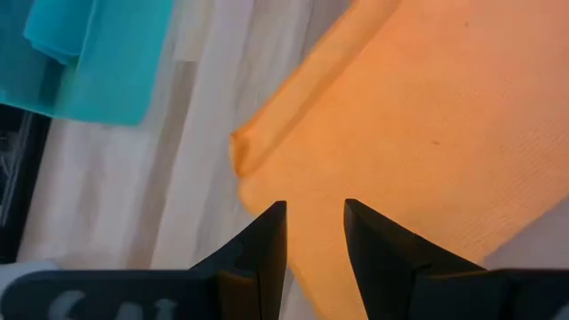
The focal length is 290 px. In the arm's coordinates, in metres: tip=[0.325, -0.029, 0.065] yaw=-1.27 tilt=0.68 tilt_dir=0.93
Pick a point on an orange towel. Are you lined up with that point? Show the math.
Orange towel: at (418, 124)
Where the gripper would land if lowered vertically: (356, 214)
Offset right in the image ≈ 0.039 m
Offset up in the image ≈ 0.051 m
Image right, in the arm's axes = (cos(yaw), sin(yaw)) = (cos(-1.27), sin(-1.27)) = (0.296, -0.955)
Image up, in the arm's axes = (-sin(yaw), cos(yaw)) = (0.955, 0.296)
Move = offset right × image right + offset up × image up = 0.039 × (0.296, -0.955) + 0.051 × (0.955, 0.296) = (0.060, -0.022) m
Goal = tip + move = (0.325, -0.029) + (0.060, -0.022) = (0.385, -0.051) m
Distance to move = √(0.060² + (-0.022)²) = 0.064 m
Lined up (within 0.02 m)? 0.064 ≥ 0.02, so no
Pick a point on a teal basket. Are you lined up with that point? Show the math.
Teal basket: at (98, 61)
Where the gripper would land if lowered vertically: (356, 214)
Offset right in the image ≈ -0.189 m
Offset up in the image ≈ 0.121 m
Image right, in the arm's axes = (cos(yaw), sin(yaw)) = (cos(-1.27), sin(-1.27)) = (0.296, -0.955)
Image up, in the arm's axes = (-sin(yaw), cos(yaw)) = (0.955, 0.296)
Move = offset right × image right + offset up × image up = -0.189 × (0.296, -0.955) + 0.121 × (0.955, 0.296) = (0.060, 0.216) m
Goal = tip + move = (0.325, -0.029) + (0.060, 0.216) = (0.385, 0.187) m
Distance to move = √(0.060² + 0.216²) = 0.224 m
Lined up (within 0.02 m)? 0.224 ≥ 0.02, so no
